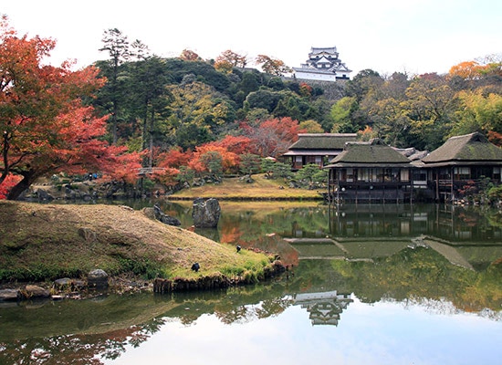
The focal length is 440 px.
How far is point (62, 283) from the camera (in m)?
9.016
